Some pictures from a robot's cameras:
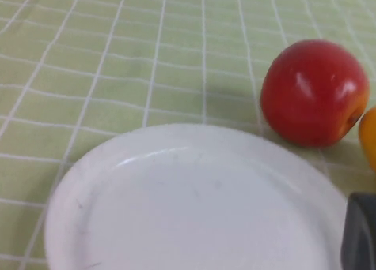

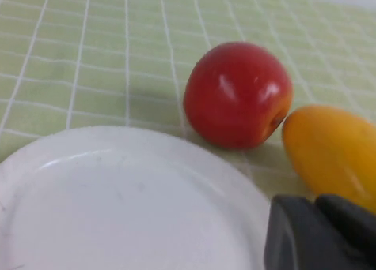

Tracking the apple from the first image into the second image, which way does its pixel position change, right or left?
left
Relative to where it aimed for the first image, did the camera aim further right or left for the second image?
right
